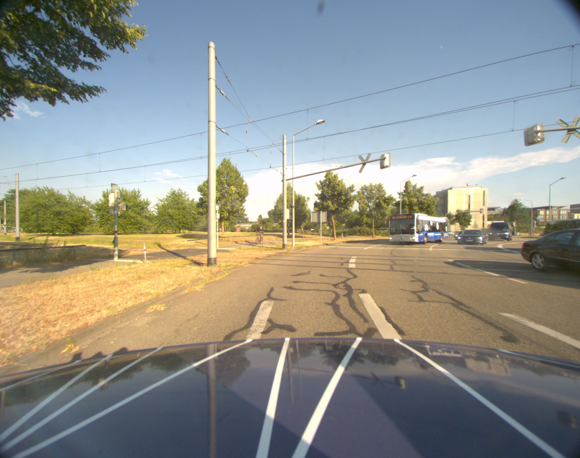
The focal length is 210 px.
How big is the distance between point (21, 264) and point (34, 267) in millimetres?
424

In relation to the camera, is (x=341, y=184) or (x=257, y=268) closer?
(x=257, y=268)

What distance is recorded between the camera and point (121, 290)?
18.3 ft

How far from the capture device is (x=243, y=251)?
51.6 ft

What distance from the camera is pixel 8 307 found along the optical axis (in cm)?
435

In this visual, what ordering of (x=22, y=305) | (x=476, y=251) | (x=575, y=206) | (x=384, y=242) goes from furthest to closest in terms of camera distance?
(x=575, y=206)
(x=384, y=242)
(x=476, y=251)
(x=22, y=305)

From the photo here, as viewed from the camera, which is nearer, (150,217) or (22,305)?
(22,305)

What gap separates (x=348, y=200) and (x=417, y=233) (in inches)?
339

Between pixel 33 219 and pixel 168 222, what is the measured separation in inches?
759

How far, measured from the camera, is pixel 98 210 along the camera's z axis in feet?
129

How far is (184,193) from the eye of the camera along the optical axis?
4653 centimetres

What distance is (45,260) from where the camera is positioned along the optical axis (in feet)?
31.8

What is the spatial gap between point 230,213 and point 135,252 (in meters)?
10.3

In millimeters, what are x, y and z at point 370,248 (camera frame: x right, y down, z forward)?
(6993, 1672, 18507)

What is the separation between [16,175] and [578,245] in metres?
49.9

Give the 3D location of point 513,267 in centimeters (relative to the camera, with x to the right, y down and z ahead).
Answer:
(915, 159, 876)

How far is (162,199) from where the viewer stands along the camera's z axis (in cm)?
4363

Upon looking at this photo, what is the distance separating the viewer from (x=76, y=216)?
36755 millimetres

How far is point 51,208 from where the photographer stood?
34444 millimetres

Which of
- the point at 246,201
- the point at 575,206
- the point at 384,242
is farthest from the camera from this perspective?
the point at 575,206

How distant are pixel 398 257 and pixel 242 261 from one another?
8.83 meters

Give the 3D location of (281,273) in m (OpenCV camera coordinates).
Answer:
(-0.34, 1.69, 7.97)

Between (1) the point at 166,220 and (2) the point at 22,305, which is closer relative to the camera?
(2) the point at 22,305
